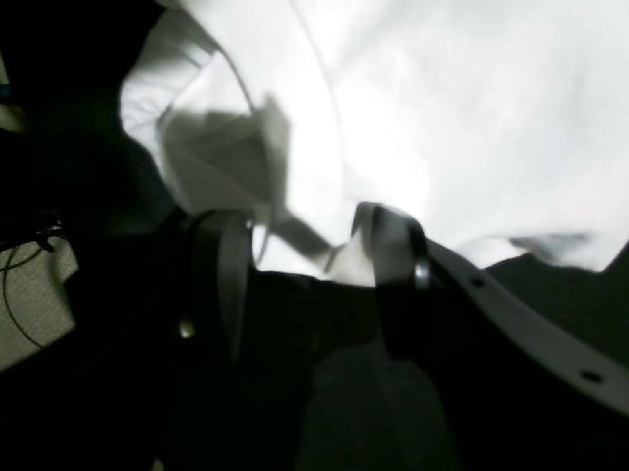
Could you estimate how far the surface at [391, 432] is from the camera (inches)? -> 7.8 inches
Looking at this photo, is the surface at [331, 416] farther from the camera than the surface at [562, 302]? (yes/no) -> No
What's the range from the camera to the surface at [437, 453] (inches)? -> 8.4 inches
What's the range from the camera to the surface at [280, 324] (inches)? -> 6.6 inches
